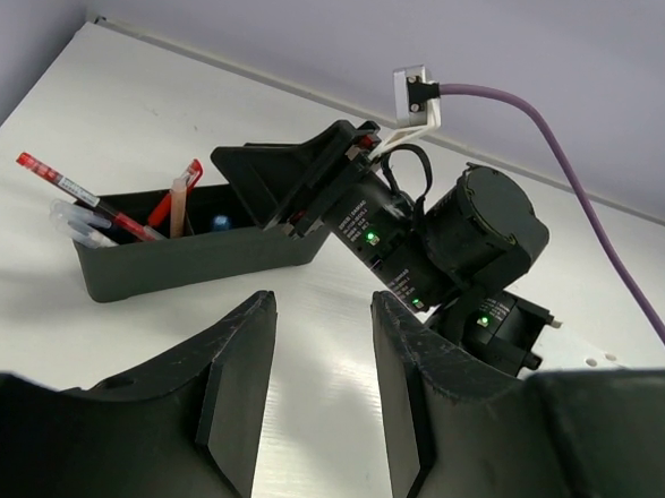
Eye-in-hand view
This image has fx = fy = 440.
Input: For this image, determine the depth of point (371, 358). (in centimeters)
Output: Point (371, 358) sits about 46 cm away.
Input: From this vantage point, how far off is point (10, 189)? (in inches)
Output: The camera is 17 in from point (10, 189).
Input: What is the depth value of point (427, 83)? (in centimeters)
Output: 30 cm or so.
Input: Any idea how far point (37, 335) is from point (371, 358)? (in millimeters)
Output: Around 305 mm, point to point.
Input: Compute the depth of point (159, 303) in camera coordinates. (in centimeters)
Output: 42 cm.
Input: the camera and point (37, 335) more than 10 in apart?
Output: yes
